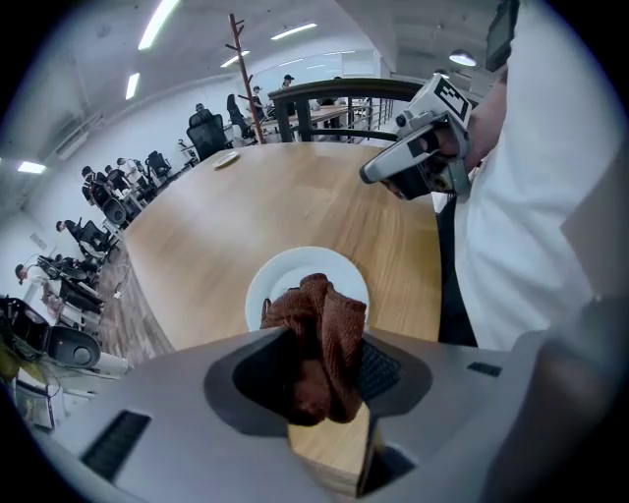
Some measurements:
Query: The spot at [297, 143] closer than 40 cm to the lens? Return a boolean.
Result: False
Query: Depth to the spot at [434, 222], please. Roughly is fine. Reply in plain English.
Result: 24 cm, roughly.
Query: I'm trying to tell which is farther from the camera, the spot at [409, 179] or the spot at [183, 195]. Reply in plain English.
Result: The spot at [183, 195] is the farther one.
